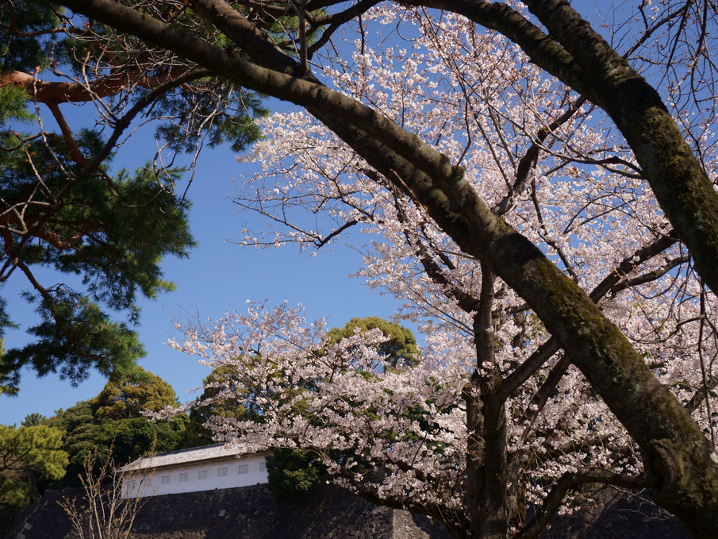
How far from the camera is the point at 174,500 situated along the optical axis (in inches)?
724

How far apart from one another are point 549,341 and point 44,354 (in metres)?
6.61

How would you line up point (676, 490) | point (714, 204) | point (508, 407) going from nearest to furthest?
1. point (676, 490)
2. point (714, 204)
3. point (508, 407)

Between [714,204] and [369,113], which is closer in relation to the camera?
[714,204]

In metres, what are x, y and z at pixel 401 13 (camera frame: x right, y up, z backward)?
(0.34, 2.09, -4.35)

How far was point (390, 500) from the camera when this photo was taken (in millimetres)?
5402

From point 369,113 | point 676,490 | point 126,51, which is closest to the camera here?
point 676,490

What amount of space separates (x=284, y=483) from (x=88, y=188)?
422 inches

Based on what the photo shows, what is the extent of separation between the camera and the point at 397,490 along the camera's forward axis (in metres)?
5.72

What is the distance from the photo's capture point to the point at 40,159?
597cm

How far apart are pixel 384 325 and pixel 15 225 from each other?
679 inches

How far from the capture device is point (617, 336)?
1687mm

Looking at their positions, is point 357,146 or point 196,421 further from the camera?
point 196,421

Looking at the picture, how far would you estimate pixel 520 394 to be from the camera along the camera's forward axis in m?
5.52

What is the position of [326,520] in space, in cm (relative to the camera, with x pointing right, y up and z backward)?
(-84, -650, -1379)

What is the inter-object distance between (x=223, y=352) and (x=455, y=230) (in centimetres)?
467

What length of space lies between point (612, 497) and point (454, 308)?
7.90m

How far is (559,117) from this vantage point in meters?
4.56

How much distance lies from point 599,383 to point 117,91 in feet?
19.2

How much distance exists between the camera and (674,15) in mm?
2727

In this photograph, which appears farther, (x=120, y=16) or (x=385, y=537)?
(x=385, y=537)

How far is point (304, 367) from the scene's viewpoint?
6.90m

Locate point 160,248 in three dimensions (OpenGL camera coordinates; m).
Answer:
(-2.54, 0.26, -6.78)
